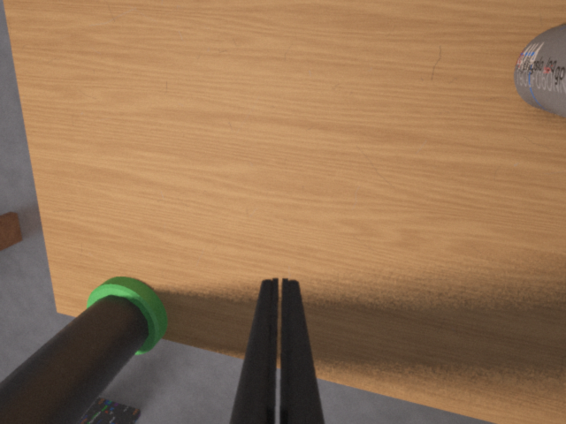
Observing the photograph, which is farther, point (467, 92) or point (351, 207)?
point (351, 207)

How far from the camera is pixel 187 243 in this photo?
0.39 metres

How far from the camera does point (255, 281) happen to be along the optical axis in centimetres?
38.9

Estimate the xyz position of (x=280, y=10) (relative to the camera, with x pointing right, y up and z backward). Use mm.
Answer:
(-2, 152, -298)

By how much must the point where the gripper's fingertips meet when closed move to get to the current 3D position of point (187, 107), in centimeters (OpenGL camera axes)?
(-8.2, 11.5, -22.1)

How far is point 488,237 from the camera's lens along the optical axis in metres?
0.32

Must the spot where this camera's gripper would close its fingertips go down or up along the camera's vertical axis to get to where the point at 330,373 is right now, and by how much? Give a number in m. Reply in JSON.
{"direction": "down", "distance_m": 0.140}

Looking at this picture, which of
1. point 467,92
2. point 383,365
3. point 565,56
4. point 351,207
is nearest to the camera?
point 565,56

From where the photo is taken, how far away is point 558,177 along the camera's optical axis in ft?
0.94

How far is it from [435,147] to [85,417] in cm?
213.2

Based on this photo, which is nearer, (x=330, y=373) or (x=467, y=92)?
(x=467, y=92)

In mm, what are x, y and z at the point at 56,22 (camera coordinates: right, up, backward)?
(-200, 167, -350)

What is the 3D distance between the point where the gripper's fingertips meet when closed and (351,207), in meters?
0.22

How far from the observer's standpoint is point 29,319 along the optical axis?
1911mm

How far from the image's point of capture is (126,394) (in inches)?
75.34

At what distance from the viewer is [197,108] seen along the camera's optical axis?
343 mm

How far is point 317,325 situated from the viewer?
387 millimetres

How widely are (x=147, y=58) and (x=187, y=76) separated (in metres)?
0.04

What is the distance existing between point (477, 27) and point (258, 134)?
0.580 ft

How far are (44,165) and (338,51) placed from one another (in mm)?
316

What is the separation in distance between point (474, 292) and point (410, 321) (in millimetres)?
61

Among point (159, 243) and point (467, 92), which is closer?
point (467, 92)

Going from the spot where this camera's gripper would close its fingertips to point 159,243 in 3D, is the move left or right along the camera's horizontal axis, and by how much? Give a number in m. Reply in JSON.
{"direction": "left", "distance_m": 0.125}

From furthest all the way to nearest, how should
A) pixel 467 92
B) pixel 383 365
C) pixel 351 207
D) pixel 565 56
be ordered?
pixel 383 365
pixel 351 207
pixel 467 92
pixel 565 56

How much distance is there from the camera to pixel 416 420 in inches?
59.65

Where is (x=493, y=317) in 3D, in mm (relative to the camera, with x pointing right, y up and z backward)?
(178, -90, -337)

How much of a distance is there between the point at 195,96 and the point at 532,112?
0.849 ft
